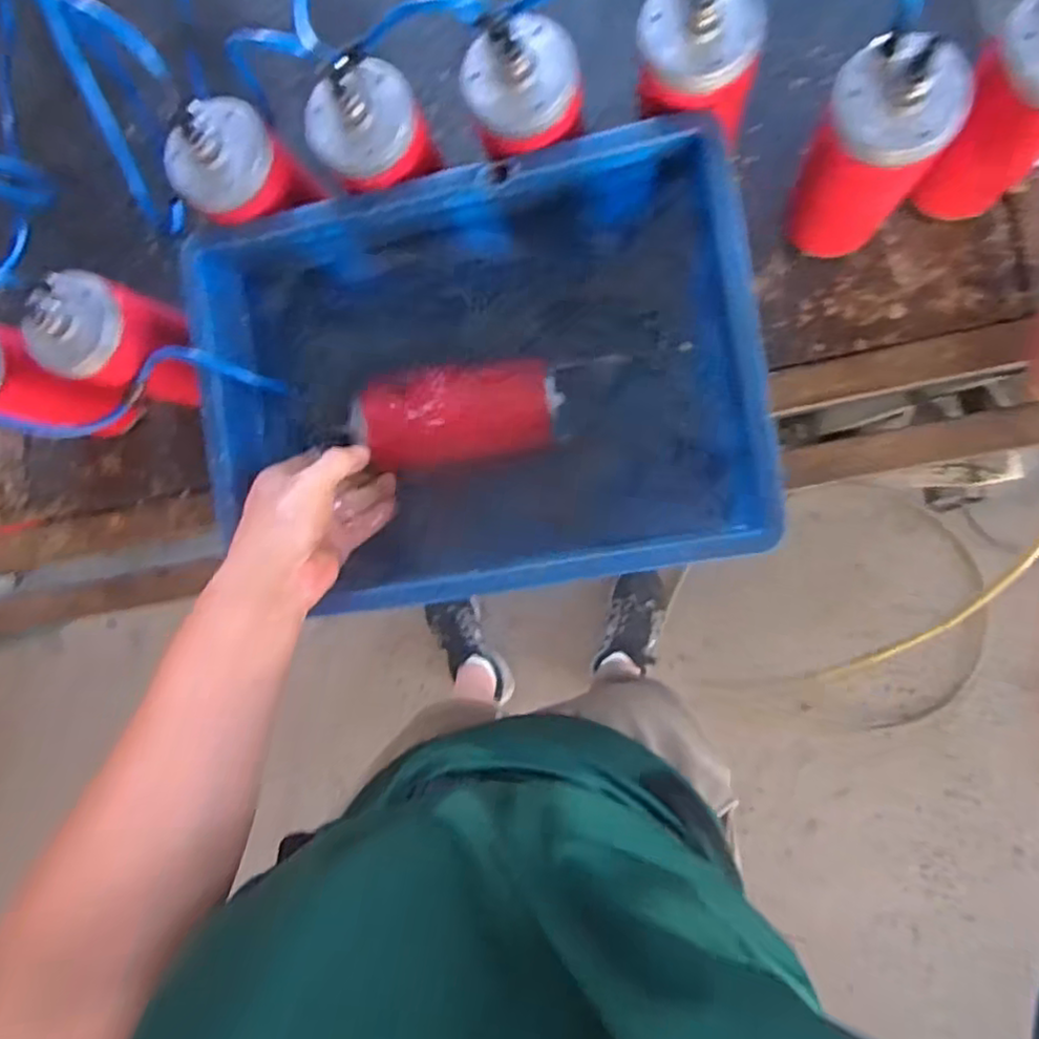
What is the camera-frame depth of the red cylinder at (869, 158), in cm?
48.8
